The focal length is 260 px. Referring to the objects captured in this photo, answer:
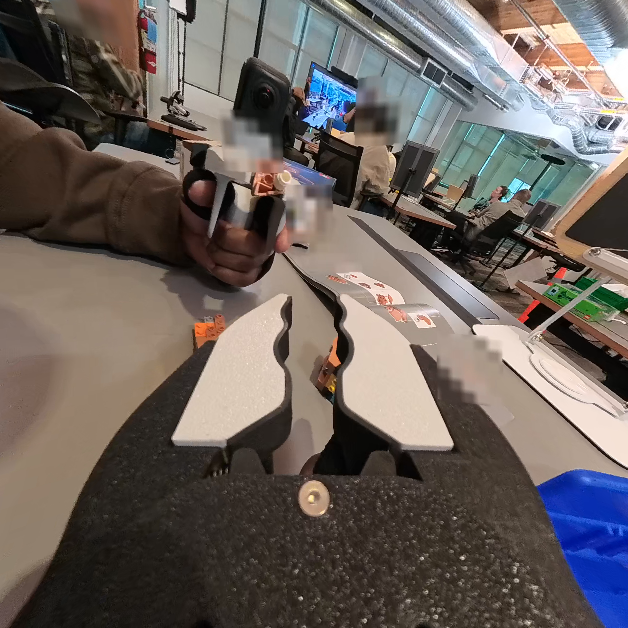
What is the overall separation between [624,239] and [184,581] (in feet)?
1.860

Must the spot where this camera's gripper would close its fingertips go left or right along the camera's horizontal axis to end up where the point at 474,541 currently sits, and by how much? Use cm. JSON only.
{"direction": "right", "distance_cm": 2.8}

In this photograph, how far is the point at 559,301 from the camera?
1.326 metres

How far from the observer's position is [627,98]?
3.346m

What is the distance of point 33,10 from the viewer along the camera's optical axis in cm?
119.4

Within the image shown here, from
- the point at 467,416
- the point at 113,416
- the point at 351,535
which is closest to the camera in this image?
the point at 351,535

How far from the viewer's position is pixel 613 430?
0.321m

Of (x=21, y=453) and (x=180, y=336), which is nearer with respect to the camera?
(x=21, y=453)

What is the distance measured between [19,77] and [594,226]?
0.809 metres

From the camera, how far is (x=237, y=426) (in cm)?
6.6

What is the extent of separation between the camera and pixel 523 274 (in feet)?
11.755

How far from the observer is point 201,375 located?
0.080 metres

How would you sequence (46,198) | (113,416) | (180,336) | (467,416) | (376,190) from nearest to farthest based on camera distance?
(467,416) < (113,416) < (180,336) < (46,198) < (376,190)

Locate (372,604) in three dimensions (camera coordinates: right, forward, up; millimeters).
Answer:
(9, 39, -43)

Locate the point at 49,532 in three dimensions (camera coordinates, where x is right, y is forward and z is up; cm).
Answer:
(-11.3, 11.3, -9.4)

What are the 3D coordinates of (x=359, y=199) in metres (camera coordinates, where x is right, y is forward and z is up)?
(0.417, 2.406, 1.047)

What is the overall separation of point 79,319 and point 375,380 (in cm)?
22.9

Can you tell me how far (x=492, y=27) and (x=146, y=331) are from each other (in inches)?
266.33

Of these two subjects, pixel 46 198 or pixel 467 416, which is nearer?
pixel 467 416

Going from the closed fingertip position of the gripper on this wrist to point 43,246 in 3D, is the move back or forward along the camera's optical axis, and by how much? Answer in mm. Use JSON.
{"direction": "forward", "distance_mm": 103}

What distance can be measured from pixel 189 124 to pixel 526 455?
2037 mm

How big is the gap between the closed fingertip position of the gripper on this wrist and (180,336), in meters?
0.135

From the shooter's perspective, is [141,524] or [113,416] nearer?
[141,524]

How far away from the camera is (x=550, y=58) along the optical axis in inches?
167.02

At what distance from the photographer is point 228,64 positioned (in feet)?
16.278

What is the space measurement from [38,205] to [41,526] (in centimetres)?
26.5

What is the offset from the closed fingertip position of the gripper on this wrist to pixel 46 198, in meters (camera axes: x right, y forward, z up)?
(-0.243, 0.095, 0.097)
